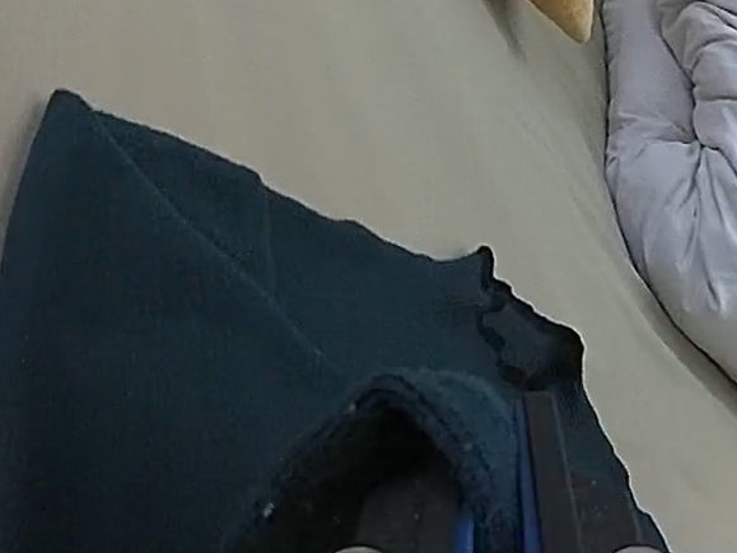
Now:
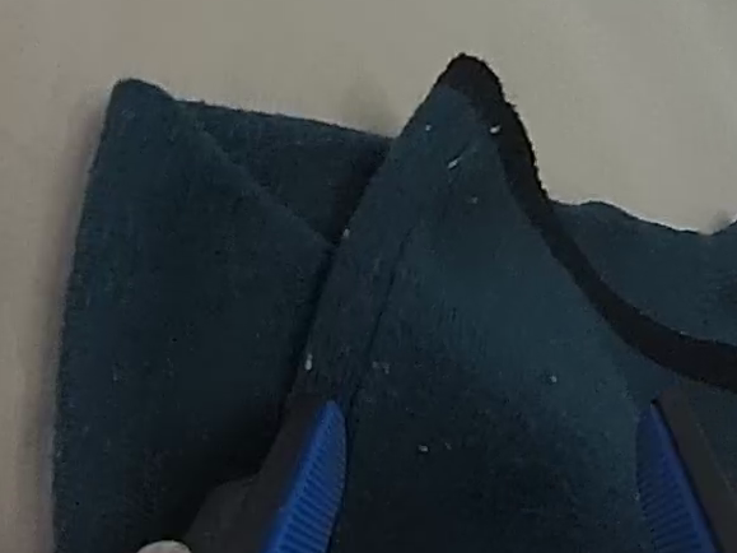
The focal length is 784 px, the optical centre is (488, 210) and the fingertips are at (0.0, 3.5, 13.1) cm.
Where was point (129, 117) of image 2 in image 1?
[60, 125]
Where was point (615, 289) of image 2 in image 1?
[356, 295]
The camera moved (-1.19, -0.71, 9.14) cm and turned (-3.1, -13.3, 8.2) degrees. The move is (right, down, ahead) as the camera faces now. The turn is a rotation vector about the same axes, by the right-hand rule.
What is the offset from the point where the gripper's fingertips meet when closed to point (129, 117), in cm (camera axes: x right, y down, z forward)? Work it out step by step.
Match in image 1: (60, 125)
Lens distortion: too large to triangulate
Depth by eye ~ 12.0 cm
Right of the camera ~ -6.0 cm
Down from the camera ~ -1.5 cm
Offset = (right, down, depth) - fingertips = (-6.0, -1.5, 12.0) - (0.0, 3.5, 13.1) = (-6.0, -5.0, -1.1) cm
Would closing now pinch that exact spot? no
